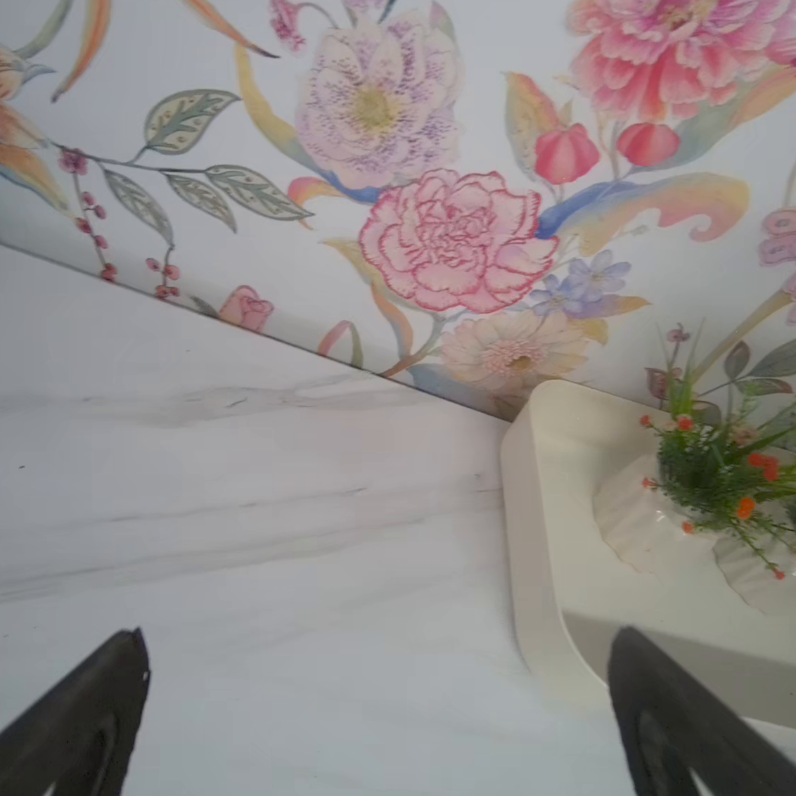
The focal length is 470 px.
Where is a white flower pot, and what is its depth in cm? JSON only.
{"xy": [640, 522], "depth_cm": 42.4}
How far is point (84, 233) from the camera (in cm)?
44.7
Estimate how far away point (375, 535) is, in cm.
39.1
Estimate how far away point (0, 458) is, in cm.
33.9
